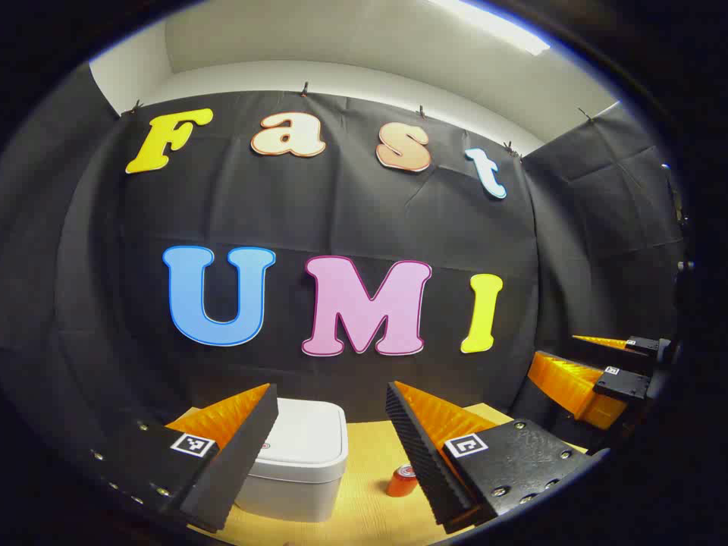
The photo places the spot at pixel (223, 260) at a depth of 56.2 cm.
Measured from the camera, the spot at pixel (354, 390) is 65.1 cm away.
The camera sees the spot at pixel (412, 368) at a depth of 68.9 cm.
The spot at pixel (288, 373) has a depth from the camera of 60.9 cm.
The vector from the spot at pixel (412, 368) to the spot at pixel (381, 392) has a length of 13.1 cm.
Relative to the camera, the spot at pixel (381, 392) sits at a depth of 66.8 cm.
